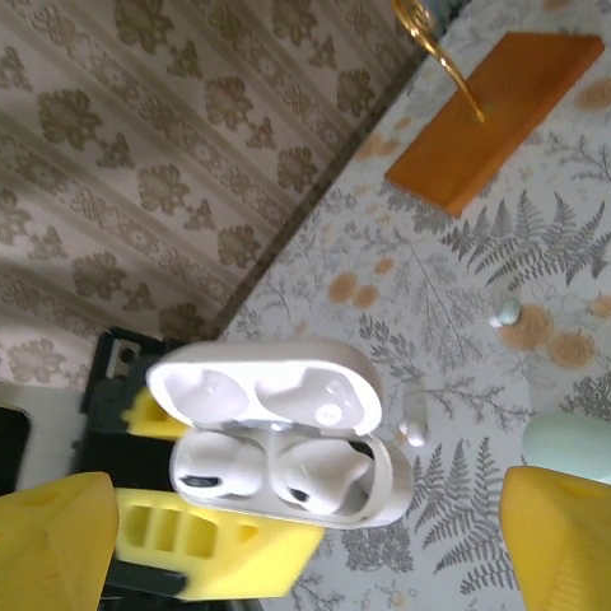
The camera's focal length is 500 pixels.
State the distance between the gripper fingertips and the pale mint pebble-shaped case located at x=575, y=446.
27.0 centimeters

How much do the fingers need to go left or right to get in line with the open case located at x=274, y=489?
left: 0.8 centimeters

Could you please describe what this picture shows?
It shows an open white case with earbuds inside, in front of a yellow and black mechanism, with a brown board, a mint rounded object and small earbud-like items on a surface with a leaf and flower print, beside a patterned wall.

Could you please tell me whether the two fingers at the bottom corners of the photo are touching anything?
No, those two fingers are apart and don't appear to be touching anything.

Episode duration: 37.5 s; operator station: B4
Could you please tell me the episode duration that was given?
37.5 s

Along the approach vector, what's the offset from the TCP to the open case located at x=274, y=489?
1.6 centimeters

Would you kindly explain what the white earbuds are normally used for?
They are normally worn in the ears to listen to audio such as music or calls.

